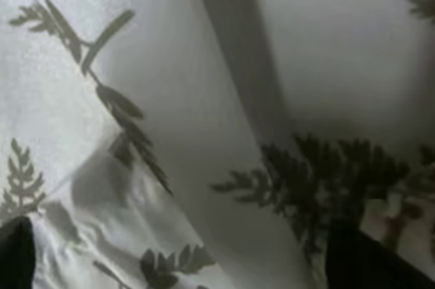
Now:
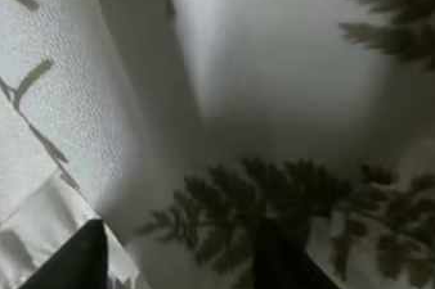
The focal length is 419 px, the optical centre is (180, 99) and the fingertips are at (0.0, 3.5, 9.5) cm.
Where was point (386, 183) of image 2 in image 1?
out of view
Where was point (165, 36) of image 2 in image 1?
[224, 10]
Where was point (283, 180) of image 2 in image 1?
[337, 159]
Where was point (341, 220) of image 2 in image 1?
[397, 201]
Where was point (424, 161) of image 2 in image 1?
out of view
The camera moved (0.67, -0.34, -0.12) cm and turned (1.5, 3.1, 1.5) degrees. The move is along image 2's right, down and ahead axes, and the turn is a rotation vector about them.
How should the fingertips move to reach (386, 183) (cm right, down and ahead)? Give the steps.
In image 1: out of view, so can't triangulate
Depth ≈ 10.2 cm
Right of the camera = (x - centre x) × depth / focal length = (386 - 180) × 10.2 / 419 = 5.0 cm
Down from the camera = (y - centre y) × depth / focal length = (183 - 99) × 10.2 / 419 = 2.0 cm
Offset = (right, down, depth) - fingertips = (5.0, 2.0, 10.2) - (0.0, 3.5, 9.5) = (5.0, -1.5, 0.7) cm
Between the fingers? no
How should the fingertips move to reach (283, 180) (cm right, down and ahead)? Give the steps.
In image 1: (337, 159)
Lens distortion: small
Without the rotation = (337, 159) rotated by (-1.5, -3.1, -1.5) degrees = (314, 165)
Disparity in x = 314 - 283 = 31 px
Pixels from centre = 314 - 180 = 134 px
Depth = (focal length × move right - pixels from centre × move ahead) / disparity = (419 × 0.67 - 134 × (-0.12)) / 31 = (280.73 - (-16.08)) / 31 = 296.81 / 31 = 9.6 cm
Right of the camera = (x - centre x) × depth / focal length = (283 - 180) × 9.6 / 419 = 2.4 cm
Down from the camera = (y - centre y) × depth / focal length = (180 - 99) × 9.6 / 419 = 1.9 cm
Offset = (right, down, depth) - fingertips = (2.4, 1.9, 9.6) - (0.0, 3.5, 9.5) = (2.4, -1.6, 0.1) cm
Between the fingers? maybe
